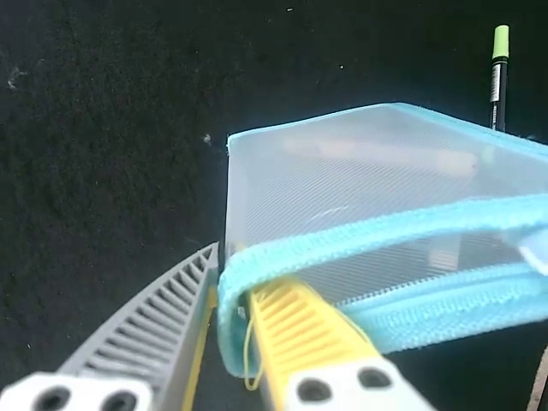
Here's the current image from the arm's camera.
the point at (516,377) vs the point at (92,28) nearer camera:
point at (92,28)
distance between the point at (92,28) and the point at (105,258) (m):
0.133
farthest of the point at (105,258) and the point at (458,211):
point at (105,258)
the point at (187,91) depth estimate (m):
0.220
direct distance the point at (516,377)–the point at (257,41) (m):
0.282
